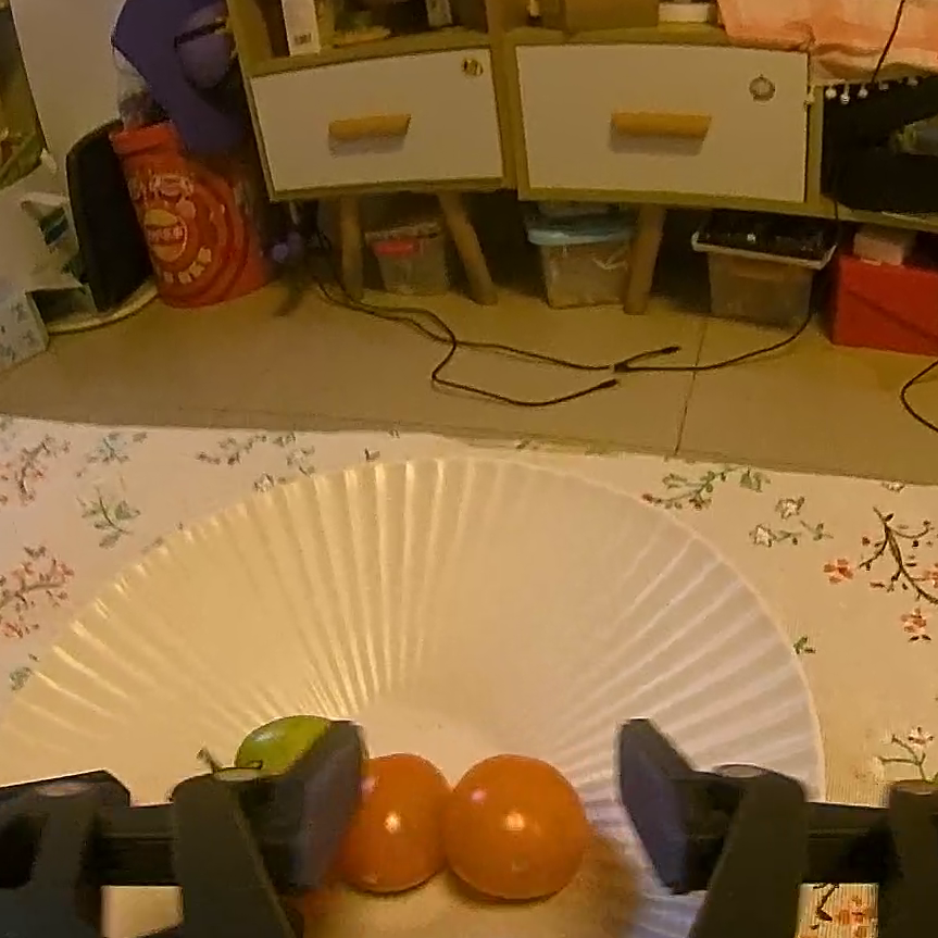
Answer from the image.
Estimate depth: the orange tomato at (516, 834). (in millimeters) 164mm
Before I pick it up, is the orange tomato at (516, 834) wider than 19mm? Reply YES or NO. YES
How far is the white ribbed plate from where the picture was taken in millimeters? 239mm
